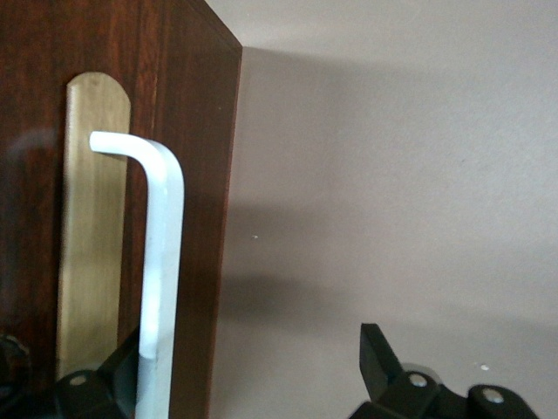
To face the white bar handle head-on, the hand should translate 0.03 m to the left and 0.08 m up.
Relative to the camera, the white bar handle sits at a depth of 0.12 m.
